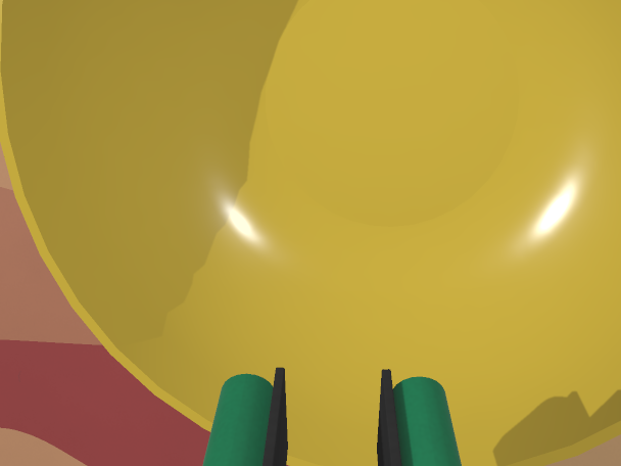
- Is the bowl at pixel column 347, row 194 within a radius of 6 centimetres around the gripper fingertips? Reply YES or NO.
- NO
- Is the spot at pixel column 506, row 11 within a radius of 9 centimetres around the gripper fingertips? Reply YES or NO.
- NO
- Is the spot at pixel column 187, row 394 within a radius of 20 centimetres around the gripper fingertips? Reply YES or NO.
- YES
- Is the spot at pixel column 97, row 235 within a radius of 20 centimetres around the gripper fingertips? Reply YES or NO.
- YES
